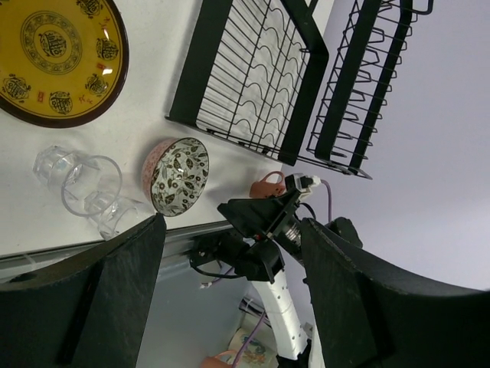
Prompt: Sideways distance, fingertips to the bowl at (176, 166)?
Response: 3.9 inches to the left.

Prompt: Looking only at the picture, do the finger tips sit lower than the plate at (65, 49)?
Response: Yes.

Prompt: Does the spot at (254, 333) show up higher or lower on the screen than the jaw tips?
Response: Lower.

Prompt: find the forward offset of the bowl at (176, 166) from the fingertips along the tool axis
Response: About 8.8 inches.

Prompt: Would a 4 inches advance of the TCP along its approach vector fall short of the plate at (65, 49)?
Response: Yes.

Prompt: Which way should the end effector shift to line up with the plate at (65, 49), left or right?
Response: Left.

